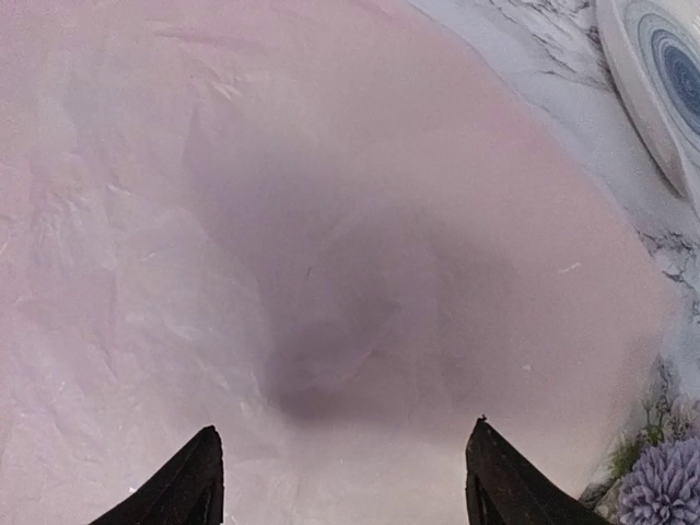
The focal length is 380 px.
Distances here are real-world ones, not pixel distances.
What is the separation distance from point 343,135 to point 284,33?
0.169 feet

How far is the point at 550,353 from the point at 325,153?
11.6 cm

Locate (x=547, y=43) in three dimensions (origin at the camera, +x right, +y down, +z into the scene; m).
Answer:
(0.105, -0.109, 0.150)

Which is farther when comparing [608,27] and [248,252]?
[608,27]

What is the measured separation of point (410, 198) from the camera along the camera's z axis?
13.0cm

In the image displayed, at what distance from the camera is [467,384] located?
128 mm

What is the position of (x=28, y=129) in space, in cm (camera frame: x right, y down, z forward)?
(-13.2, -5.5, 11.5)

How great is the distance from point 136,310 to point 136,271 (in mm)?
13

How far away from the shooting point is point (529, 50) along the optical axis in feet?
0.483

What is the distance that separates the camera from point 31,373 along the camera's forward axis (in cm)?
10.9

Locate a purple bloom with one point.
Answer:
[662,492]

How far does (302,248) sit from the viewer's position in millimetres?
124

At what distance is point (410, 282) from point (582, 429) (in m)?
0.108

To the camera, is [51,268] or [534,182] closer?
[51,268]

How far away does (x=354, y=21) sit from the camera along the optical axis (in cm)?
13.5

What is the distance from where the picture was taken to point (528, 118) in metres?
0.139

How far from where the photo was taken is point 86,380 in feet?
0.368

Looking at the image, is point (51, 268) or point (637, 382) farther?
point (637, 382)

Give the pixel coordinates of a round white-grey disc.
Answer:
(656, 77)
